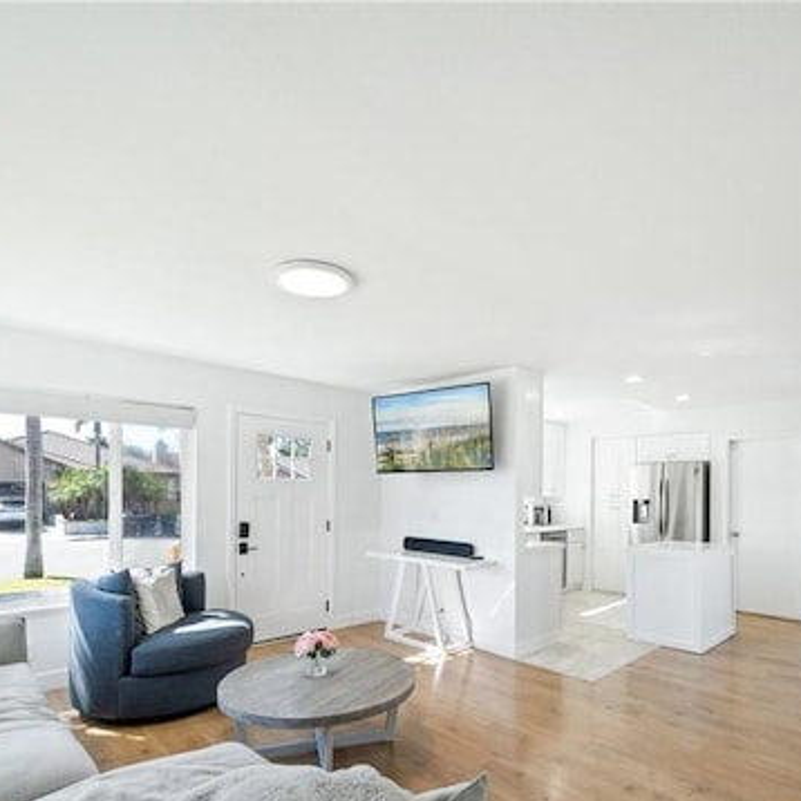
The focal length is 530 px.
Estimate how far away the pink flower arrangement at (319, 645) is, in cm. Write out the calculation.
Edges: (293, 646), (340, 643)
Real span ≈ 23.9 cm
Span in the image = sqrt((340 - 293)^2 + (646 - 643)^2) = 47 px
Depth = focal length * real span / span in the image = 530 * 23.9 / 47 = 269.5 cm
